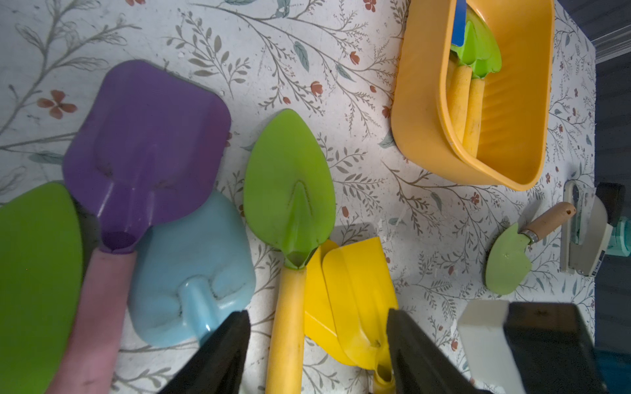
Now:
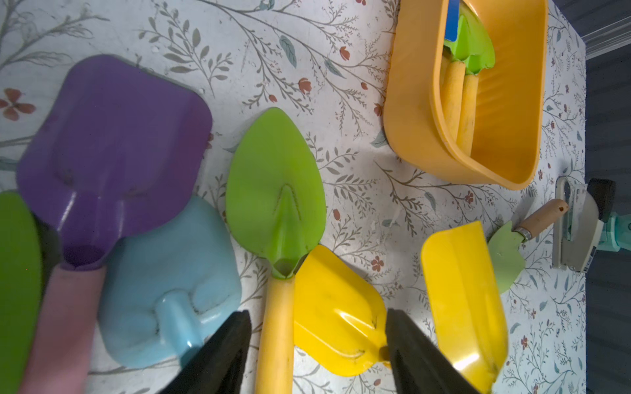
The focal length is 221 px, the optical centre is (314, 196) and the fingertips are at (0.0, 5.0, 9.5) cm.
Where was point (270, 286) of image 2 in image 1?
[283, 276]
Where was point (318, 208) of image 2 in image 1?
[329, 205]
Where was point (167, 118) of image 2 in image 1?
[192, 117]
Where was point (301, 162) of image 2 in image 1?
[313, 160]
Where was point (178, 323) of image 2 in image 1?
[198, 307]
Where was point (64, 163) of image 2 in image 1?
[103, 157]
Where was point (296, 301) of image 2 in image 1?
[307, 291]
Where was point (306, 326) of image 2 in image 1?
[316, 317]
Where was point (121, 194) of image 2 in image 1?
[152, 186]
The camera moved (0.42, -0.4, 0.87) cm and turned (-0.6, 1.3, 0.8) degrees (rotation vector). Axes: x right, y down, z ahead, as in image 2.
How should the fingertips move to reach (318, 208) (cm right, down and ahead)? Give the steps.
In image 1: (329, 205)
Lens distortion: small
Without the rotation = (329, 205) rotated by (0.6, -1.3, -0.8) degrees = (324, 202)
Shift in x = 324 - 318 = 6 px, too small to triangulate
Depth ≈ 16.1 cm
Right of the camera = (x - centre x) * depth / focal length = (318 - 314) * 16.1 / 221 = 0.3 cm
Down from the camera = (y - centre y) * depth / focal length = (208 - 196) * 16.1 / 221 = 0.9 cm
From the fingertips = (right, down, depth) - fingertips = (0.3, 0.9, 16.1) - (0.0, 5.0, 9.5) = (0.3, -4.1, 6.6) cm
If I closed now, would that point be between the fingertips? no
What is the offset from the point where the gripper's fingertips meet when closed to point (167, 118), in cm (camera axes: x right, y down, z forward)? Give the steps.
In image 1: (192, 117)
Lens distortion: small
Without the rotation = (192, 117) rotated by (0.6, -1.3, -0.8) degrees = (184, 115)
Shift in x = 184 - 167 = 17 px
Pixels from centre = 184 - 314 = -130 px
Depth = (focal length * move right - pixels from centre * move ahead) / shift = (221 * 0.42 - (-130) * 0.87) / 17 = (92.82 - (-113.1)) / 17 = 205.92 / 17 = 12.1 cm
Right of the camera ≈ -8.0 cm
Down from the camera ≈ -4.0 cm
From the fingertips = (right, down, depth) - fingertips = (-8.0, -4.0, 12.1) - (0.0, 5.0, 9.5) = (-8.0, -9.0, 2.6) cm
If I closed now, would that point be between the fingertips? no
